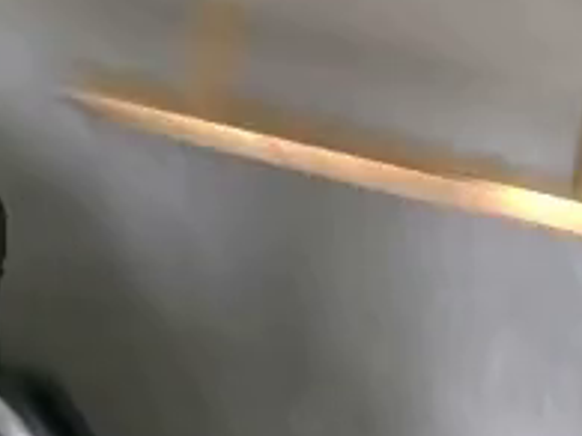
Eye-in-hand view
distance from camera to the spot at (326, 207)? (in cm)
64.6cm.
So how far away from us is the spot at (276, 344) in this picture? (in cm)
64.9cm.
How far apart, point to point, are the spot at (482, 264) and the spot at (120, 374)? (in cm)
24.9cm.
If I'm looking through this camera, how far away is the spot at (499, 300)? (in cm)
64.5cm.
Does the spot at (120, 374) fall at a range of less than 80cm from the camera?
Yep.
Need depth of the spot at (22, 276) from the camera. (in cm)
65.3cm.
